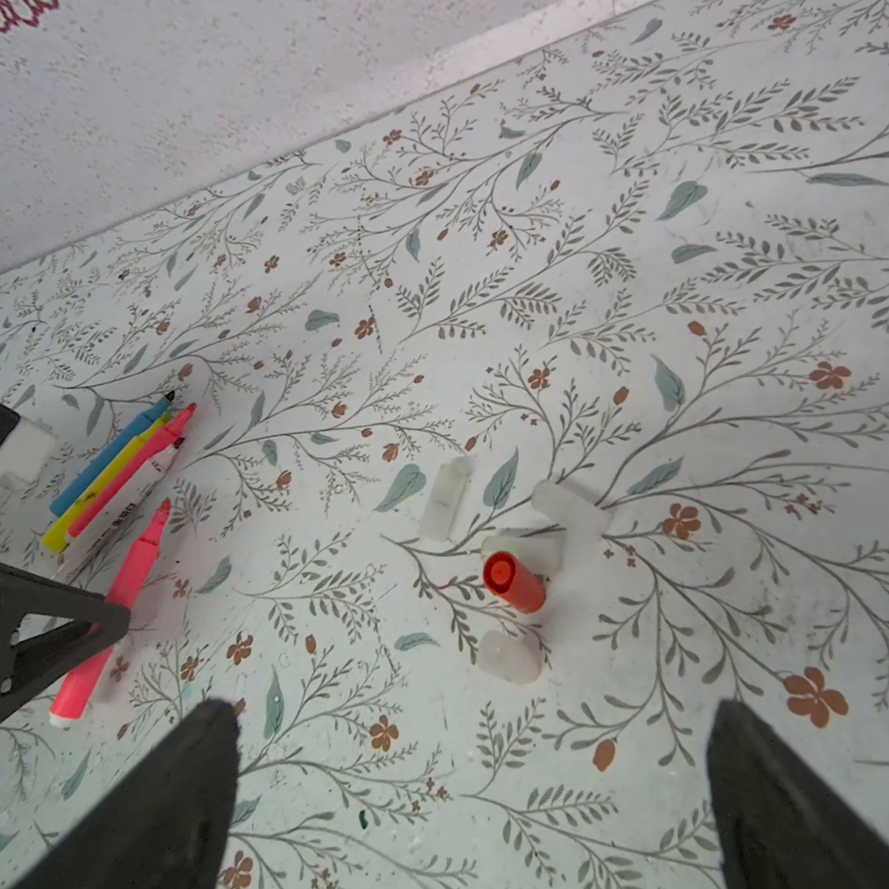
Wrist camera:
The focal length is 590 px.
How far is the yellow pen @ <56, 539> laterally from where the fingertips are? 11.7 in left
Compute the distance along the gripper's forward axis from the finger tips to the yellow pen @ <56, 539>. 10.8 in
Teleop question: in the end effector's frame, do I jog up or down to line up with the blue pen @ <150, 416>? down
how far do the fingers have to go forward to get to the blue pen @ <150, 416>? 13.1 in
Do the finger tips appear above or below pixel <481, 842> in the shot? above
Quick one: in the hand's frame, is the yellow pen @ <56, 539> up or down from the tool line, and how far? 7.3 in down
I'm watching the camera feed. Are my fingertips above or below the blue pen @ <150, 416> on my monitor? below
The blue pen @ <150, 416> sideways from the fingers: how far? 9.5 in left
